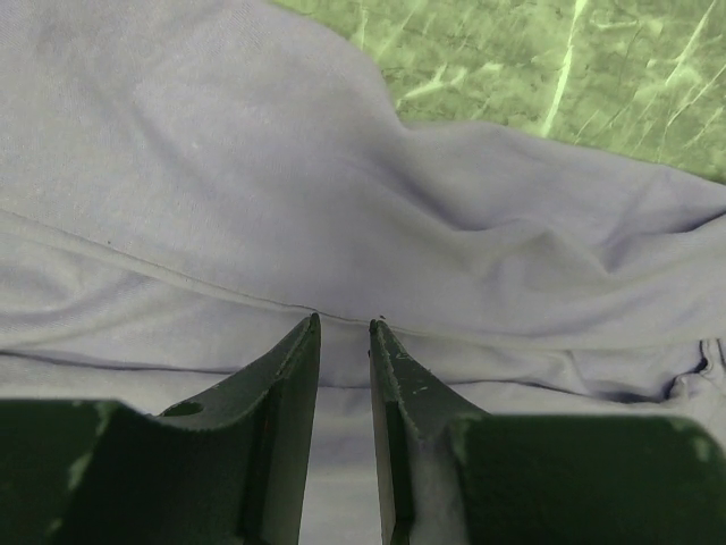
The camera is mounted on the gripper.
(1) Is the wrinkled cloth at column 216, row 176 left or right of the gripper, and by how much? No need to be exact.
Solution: Should be 2 in left.
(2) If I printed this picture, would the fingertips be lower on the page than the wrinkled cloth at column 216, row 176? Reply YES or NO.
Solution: YES.
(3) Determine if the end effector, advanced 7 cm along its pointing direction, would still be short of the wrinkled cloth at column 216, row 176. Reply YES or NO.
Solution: NO
